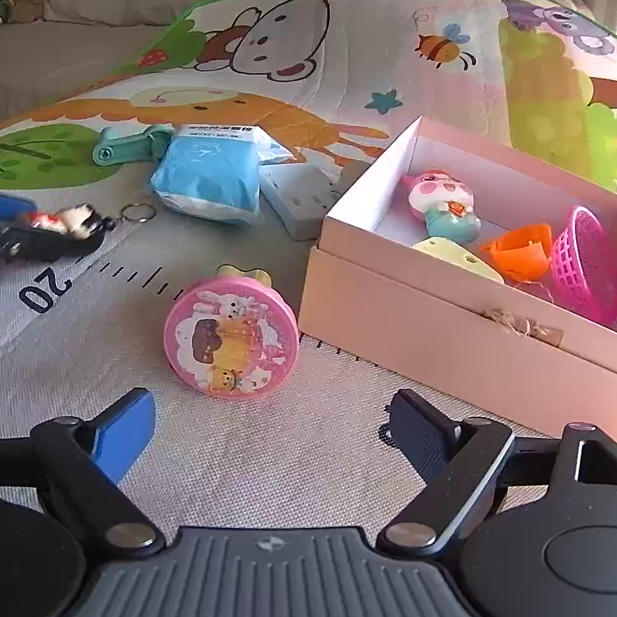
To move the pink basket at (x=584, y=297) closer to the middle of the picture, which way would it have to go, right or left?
Left
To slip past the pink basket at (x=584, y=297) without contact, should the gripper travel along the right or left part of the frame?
Left
